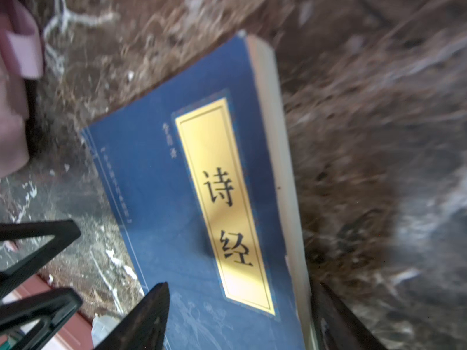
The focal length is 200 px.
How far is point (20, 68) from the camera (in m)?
0.131
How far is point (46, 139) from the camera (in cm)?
16.8
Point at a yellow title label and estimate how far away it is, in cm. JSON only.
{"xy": [206, 134], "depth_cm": 8.4}
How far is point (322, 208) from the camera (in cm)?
8.7
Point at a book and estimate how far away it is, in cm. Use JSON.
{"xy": [191, 151], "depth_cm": 9.1}
